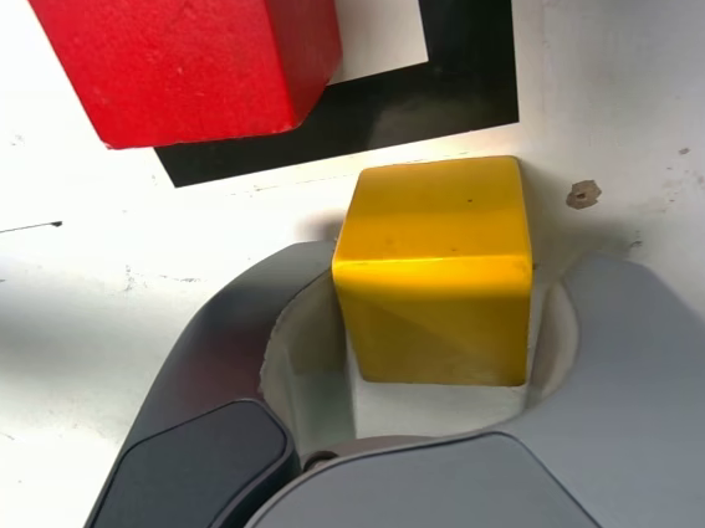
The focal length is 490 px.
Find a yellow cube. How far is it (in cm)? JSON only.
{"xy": [433, 267], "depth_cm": 9.5}
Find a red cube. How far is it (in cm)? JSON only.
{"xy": [167, 66], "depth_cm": 7.8}
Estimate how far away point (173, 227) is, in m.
0.156
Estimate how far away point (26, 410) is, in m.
0.270
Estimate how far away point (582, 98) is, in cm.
10.7
